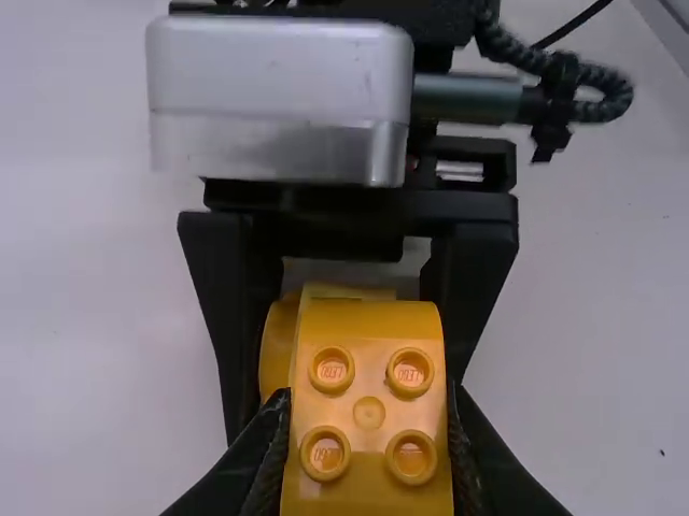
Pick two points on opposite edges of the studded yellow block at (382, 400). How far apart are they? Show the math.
Real size ≈ 3.1 cm
Opposite edges: (293, 406), (445, 397)
Size in pixels = √((445 - 293)² + (406 - 397)²) = 152 px
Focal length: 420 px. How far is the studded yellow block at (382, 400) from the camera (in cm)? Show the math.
Depth = focal length · real size / size in pixels = 420 · 3.1 / 152 = 8.6 cm
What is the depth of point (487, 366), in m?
0.17
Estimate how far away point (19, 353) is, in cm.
17.0
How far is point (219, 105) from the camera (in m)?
0.07
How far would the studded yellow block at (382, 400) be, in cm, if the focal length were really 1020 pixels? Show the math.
Depth = focal length · real size / size in pixels = 1020 · 3.1 / 152 = 20.8 cm
